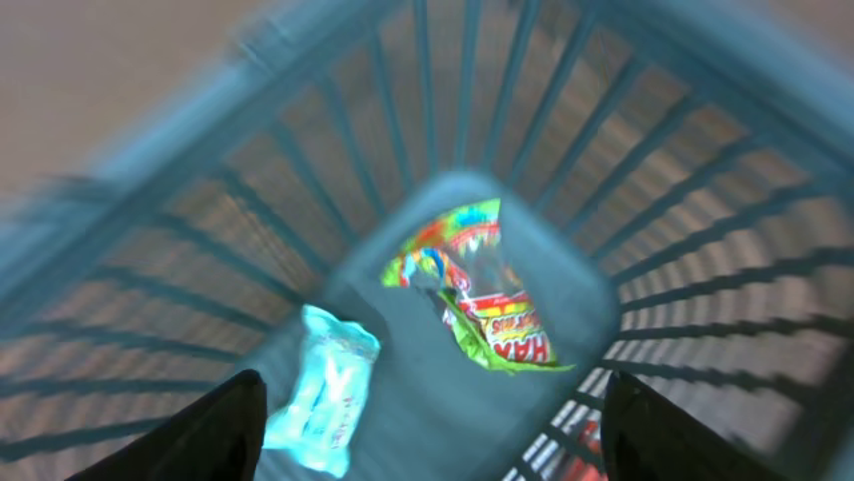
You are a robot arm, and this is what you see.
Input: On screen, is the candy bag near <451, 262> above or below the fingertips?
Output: Above
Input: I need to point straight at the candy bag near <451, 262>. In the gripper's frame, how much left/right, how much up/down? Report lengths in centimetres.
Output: 2cm to the right, then 12cm down
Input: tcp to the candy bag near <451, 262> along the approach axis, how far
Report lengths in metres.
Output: Around 0.28m
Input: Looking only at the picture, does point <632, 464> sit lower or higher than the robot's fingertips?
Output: Lower
